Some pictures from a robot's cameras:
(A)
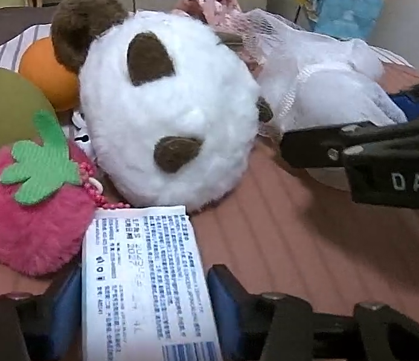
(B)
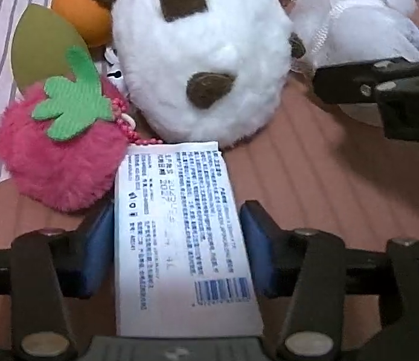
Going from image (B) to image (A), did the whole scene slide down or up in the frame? down
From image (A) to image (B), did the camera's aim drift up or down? down
